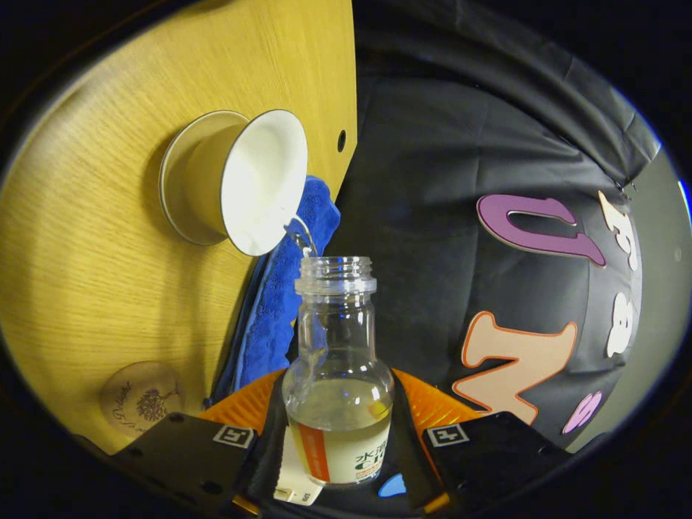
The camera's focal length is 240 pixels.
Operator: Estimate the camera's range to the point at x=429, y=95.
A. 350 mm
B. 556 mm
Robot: B. 556 mm
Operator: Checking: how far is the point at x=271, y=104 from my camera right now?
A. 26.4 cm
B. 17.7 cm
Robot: B. 17.7 cm
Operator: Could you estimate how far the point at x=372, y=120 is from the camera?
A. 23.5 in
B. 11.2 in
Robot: A. 23.5 in
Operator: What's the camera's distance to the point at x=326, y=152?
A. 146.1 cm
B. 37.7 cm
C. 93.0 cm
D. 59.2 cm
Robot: B. 37.7 cm
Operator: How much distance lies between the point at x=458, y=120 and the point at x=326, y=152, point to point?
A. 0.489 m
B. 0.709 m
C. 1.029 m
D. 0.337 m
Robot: A. 0.489 m
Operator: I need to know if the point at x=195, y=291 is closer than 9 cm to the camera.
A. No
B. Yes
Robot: A. No
